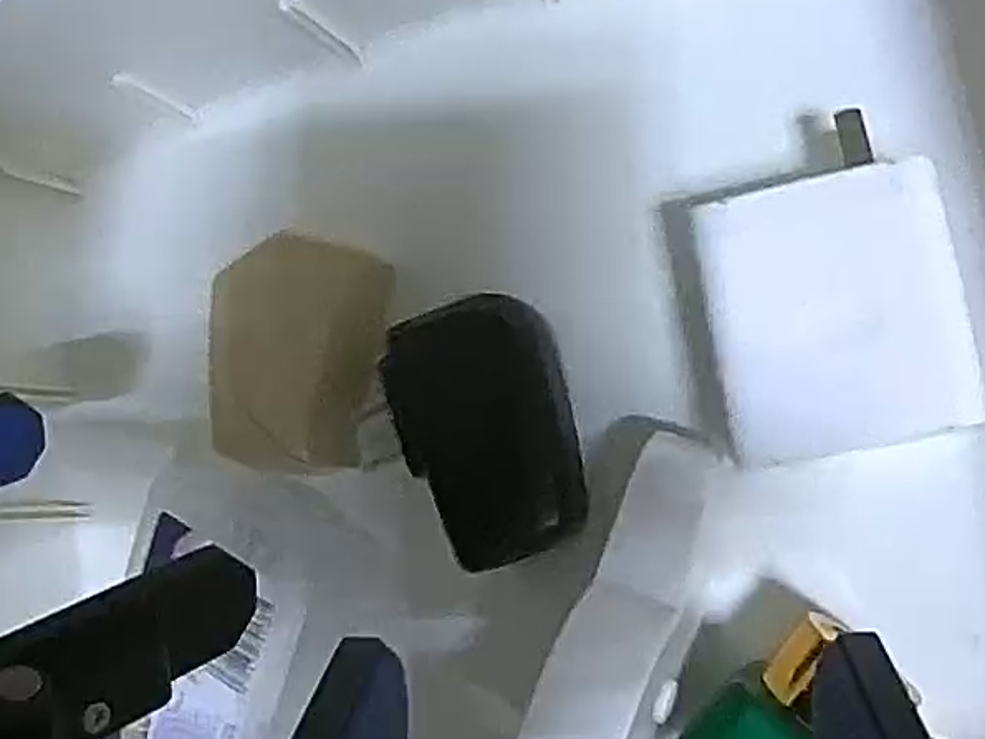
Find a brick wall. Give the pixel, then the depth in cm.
brick wall not found

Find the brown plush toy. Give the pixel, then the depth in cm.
not visible

Locate a black case and estimate the distance from the camera (cm).
x=492, y=429, 22.2 centimeters

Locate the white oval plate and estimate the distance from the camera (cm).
not in the image

Check whether the camera can see a white charger. Reply YES or NO.
YES

Can the camera see the tan cardboard box right now? Reply YES or NO.
YES

